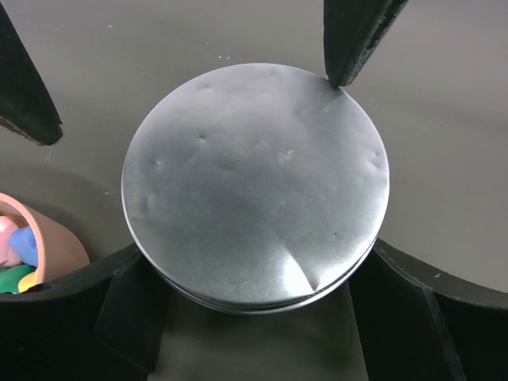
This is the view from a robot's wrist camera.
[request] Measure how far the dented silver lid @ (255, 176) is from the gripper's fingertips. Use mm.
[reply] 64
